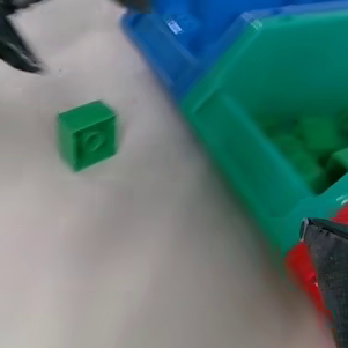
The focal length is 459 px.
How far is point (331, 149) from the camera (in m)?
0.288
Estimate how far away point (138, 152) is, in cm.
30.5
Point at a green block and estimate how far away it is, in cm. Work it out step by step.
Location: (88, 134)
Edge pixels: (78, 106), (97, 162)
Size in pixels = √((97 − 78)² + (162 − 106)²) = 59 px
True size ≈ 3.7 cm
Depth = focal length × true size ÷ size in pixels = 459 × 3.7 ÷ 59 = 28.8 cm
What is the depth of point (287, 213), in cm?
22.4
